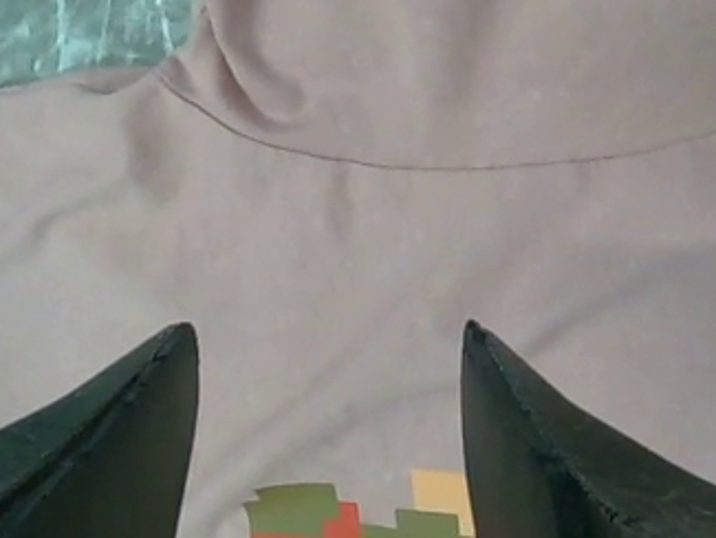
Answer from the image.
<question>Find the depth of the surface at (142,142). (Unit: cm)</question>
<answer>30.2 centimeters.</answer>
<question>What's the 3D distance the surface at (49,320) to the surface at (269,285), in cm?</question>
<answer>11.1 centimeters.</answer>
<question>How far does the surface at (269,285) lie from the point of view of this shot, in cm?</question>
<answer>28.8 centimeters.</answer>
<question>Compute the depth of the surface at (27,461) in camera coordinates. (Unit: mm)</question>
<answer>88 millimeters.</answer>
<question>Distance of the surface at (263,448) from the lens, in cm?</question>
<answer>29.9 centimeters.</answer>
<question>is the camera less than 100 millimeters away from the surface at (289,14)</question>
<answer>No.</answer>
